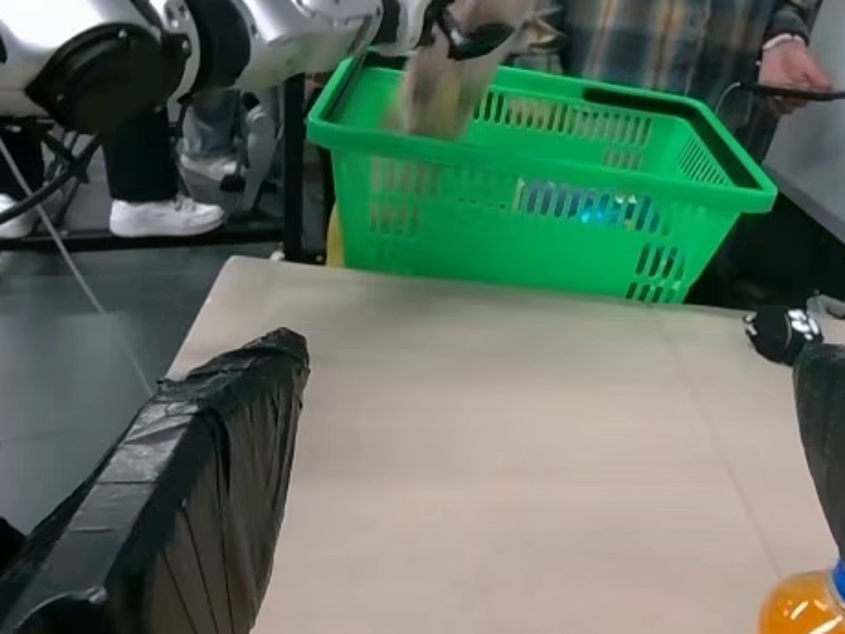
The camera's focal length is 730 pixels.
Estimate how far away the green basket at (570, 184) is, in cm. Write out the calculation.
Physical size ≈ 36.8 cm
Edge pixels: (332, 157), (770, 207)
Size in the image = √((770 − 332)² + (207 − 157)²) = 441 px
Distance = focal length × physical size / size in the image = 730 × 36.8 / 441 = 60.9 cm
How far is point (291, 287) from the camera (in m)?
0.604
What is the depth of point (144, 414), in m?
0.071
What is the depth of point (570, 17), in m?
0.960
